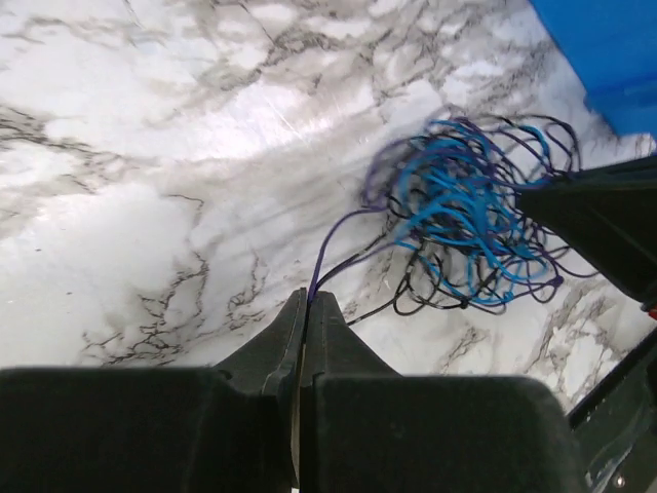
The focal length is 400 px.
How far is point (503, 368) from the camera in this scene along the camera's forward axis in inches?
10.95

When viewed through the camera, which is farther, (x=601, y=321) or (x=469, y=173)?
(x=601, y=321)

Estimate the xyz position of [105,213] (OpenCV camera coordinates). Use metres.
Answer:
(-0.090, -0.015, 0.158)

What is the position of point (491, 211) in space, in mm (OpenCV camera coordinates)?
(92, -23, 229)

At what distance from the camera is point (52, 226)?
150 mm

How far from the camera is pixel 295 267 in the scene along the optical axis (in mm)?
199

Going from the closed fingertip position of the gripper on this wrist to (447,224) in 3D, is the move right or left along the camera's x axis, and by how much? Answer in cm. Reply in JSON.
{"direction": "right", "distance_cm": 7.2}

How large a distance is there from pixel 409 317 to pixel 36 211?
186mm

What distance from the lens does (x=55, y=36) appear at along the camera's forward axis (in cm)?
14.8

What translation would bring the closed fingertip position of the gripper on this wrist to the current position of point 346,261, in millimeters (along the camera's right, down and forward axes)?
(14, -13, 63)

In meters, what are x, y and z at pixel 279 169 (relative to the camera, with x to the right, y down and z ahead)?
(-0.025, -0.039, 0.192)

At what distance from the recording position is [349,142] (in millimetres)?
210

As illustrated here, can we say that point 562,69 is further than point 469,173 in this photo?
Yes

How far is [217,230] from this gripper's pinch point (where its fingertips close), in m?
0.06

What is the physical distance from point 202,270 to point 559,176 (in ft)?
0.65

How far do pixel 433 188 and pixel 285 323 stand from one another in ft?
0.49

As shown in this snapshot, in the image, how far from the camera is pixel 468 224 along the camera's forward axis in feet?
0.71

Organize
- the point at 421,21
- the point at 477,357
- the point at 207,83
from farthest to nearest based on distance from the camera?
the point at 477,357 > the point at 421,21 > the point at 207,83

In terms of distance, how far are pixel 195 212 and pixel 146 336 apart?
0.185 ft

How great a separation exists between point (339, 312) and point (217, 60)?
0.13m

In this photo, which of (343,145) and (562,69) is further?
(562,69)

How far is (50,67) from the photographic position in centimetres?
14.7

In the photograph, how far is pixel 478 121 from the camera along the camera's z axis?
25.5cm

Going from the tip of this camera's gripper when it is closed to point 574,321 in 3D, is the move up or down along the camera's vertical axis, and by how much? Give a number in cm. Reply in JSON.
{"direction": "down", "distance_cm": 3.7}

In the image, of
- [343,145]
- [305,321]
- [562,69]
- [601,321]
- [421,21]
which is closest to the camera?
[305,321]

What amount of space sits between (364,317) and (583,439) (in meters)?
0.25

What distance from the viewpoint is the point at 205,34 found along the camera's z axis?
17.3cm
